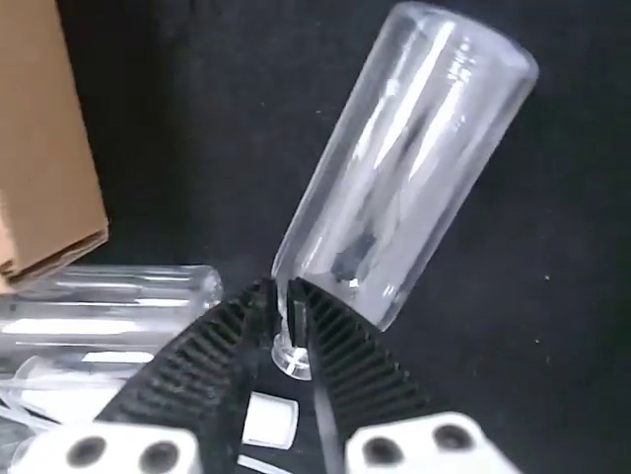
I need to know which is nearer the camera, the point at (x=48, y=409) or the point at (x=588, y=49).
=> The point at (x=588, y=49).
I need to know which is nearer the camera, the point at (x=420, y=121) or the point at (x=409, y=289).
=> The point at (x=420, y=121).
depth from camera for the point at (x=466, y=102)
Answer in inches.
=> Roughly 5 inches.
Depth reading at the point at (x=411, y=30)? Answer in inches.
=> Roughly 5 inches.
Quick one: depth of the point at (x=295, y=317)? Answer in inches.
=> Roughly 5 inches.
